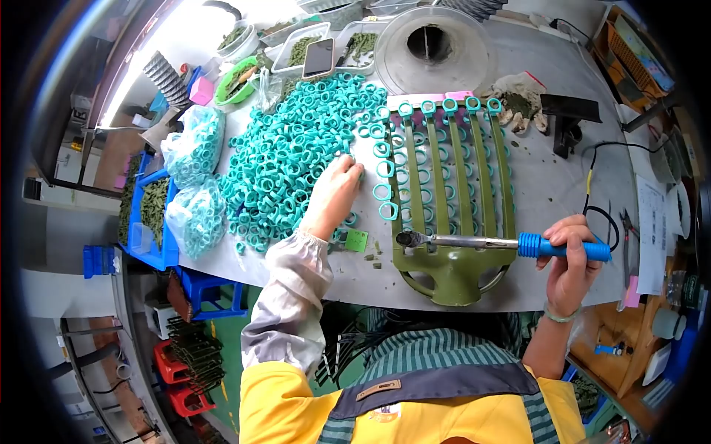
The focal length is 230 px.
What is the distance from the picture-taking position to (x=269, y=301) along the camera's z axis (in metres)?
0.315

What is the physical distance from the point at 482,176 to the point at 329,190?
0.243m

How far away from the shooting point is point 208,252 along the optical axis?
1.844 ft

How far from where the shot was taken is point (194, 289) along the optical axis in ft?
3.251

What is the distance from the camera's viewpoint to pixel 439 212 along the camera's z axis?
0.336 m

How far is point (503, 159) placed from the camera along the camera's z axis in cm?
31.1

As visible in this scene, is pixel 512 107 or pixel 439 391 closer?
pixel 439 391

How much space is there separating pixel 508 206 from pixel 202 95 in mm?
1038

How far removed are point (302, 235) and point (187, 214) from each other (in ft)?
1.354

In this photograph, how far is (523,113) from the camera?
351 millimetres

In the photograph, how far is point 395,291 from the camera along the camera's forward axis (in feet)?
1.341

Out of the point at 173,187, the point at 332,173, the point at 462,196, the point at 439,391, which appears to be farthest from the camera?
the point at 173,187

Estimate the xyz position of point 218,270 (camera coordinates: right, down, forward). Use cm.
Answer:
(-41.7, 10.7, 54.0)

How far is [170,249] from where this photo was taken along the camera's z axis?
22.72 inches

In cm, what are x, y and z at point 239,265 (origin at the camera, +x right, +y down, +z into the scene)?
(-32.6, 8.3, 51.8)

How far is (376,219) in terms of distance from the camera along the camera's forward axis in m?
0.426

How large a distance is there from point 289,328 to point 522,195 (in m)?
0.471

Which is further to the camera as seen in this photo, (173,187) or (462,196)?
(173,187)

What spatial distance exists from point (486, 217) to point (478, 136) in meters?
0.135

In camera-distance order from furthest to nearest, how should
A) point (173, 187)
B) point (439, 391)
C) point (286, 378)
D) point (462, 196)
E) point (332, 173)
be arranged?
point (173, 187) > point (332, 173) > point (462, 196) > point (286, 378) > point (439, 391)

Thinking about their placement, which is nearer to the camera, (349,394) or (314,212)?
(349,394)

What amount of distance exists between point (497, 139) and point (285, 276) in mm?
402

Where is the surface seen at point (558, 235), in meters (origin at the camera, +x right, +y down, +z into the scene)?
(0.188, 0.002, 0.163)
